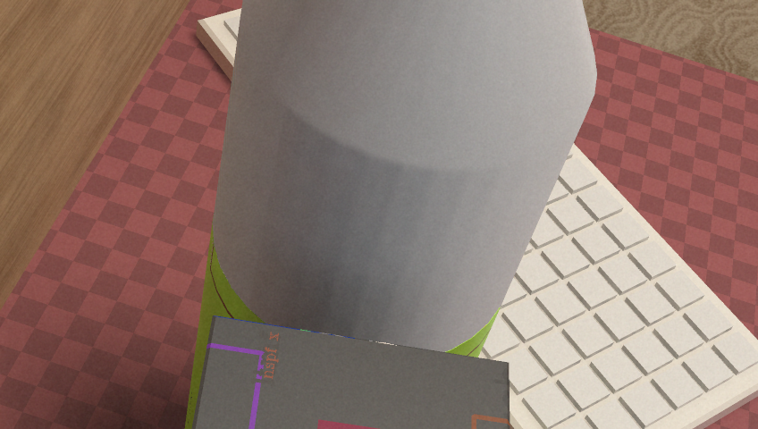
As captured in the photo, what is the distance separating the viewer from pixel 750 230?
23.91 inches

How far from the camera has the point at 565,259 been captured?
0.55m

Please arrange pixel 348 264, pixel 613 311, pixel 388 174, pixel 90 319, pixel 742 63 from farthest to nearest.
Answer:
pixel 742 63 > pixel 613 311 > pixel 90 319 > pixel 348 264 > pixel 388 174

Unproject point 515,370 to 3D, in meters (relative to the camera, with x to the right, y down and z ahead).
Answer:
(0.056, 0.064, 0.503)

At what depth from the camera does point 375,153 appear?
10.45 inches

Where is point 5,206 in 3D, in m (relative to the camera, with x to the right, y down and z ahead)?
(-0.141, -0.003, 0.461)

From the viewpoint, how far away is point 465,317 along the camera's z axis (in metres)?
0.32

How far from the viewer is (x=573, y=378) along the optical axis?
0.51 meters

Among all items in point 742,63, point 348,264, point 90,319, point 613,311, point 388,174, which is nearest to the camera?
point 388,174

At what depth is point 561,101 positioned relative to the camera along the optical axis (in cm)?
27.6

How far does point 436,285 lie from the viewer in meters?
0.30

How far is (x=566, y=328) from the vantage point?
52.2 cm

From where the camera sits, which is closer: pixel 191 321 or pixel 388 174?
pixel 388 174

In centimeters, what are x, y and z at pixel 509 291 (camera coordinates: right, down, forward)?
(5.7, 3.4, 53.0)

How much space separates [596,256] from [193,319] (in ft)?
0.60

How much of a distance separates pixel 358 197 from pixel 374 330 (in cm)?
5.0

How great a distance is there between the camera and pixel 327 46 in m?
0.26

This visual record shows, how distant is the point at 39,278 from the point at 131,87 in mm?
117

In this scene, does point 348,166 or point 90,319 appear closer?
point 348,166

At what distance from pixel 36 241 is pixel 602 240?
251mm

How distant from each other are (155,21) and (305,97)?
1.110ft

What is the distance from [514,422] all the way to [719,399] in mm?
94
